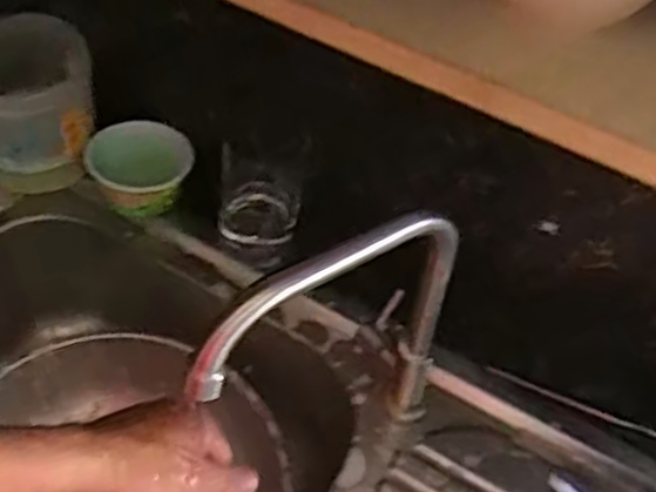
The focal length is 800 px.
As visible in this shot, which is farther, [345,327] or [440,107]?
[345,327]

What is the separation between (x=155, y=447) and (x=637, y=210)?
0.350m

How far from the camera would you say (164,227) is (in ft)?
2.381

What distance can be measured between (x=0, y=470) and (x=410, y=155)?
14.22 inches

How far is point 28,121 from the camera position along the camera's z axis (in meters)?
0.655

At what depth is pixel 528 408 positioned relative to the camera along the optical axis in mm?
651

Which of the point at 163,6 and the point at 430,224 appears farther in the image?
the point at 163,6

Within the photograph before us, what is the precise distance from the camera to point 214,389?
42.3 cm

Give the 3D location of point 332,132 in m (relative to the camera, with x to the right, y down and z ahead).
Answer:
(0.004, -0.090, 0.633)

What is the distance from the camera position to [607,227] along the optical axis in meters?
0.567

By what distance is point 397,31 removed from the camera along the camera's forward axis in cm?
38.2

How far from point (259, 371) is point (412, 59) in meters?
0.460

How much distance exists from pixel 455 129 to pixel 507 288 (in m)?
0.149

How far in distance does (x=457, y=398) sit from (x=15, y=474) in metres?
0.354

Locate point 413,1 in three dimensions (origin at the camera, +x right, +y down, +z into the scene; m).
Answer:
(0.041, -0.118, 0.388)

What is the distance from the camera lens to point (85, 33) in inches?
27.42

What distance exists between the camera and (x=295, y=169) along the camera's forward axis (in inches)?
26.38

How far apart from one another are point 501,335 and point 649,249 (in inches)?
6.80

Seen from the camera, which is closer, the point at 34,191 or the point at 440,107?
the point at 440,107

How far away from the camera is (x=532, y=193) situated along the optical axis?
0.580 metres

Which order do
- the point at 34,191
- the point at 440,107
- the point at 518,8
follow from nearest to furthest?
the point at 518,8 → the point at 440,107 → the point at 34,191

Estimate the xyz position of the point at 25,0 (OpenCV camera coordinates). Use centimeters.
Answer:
(-24.9, -20.1, 64.1)

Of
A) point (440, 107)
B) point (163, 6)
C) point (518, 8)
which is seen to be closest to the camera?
point (518, 8)
